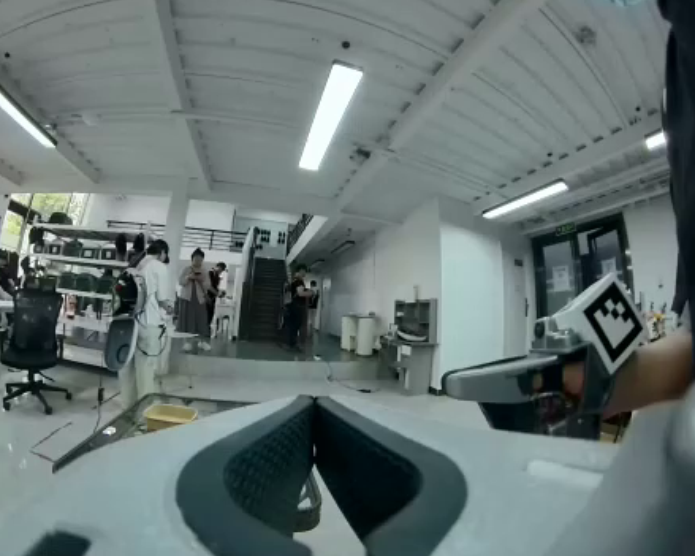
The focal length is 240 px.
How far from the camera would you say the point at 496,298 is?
147.27 inches

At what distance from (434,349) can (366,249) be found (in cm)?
292.8

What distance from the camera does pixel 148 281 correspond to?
5.274 feet

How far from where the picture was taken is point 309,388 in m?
3.06

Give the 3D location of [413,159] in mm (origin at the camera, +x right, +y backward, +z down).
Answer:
(799, -2616, -1374)

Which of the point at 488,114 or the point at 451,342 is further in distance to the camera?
the point at 451,342

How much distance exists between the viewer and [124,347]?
1396 millimetres

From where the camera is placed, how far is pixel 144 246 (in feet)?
7.40

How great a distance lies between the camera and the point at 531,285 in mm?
4253

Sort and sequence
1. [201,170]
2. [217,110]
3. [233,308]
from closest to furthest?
[217,110], [201,170], [233,308]

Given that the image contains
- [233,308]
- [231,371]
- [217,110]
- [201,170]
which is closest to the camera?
[217,110]

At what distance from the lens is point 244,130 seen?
2172 millimetres

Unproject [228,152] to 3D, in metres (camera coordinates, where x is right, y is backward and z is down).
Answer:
(-1.425, -2.511, -1.566)

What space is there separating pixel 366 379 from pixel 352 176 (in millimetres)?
3087

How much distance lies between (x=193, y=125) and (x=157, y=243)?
1266 mm

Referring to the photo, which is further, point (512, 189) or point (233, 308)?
point (233, 308)

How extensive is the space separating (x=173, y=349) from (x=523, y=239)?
21.310ft

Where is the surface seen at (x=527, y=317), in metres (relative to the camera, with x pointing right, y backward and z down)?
(3.471, -4.098, 0.743)

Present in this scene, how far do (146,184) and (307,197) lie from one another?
257.2cm

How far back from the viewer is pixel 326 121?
5.371 ft

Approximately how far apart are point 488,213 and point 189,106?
148.79 inches

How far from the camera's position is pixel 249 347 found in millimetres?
4023

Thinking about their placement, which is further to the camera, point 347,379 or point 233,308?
point 233,308
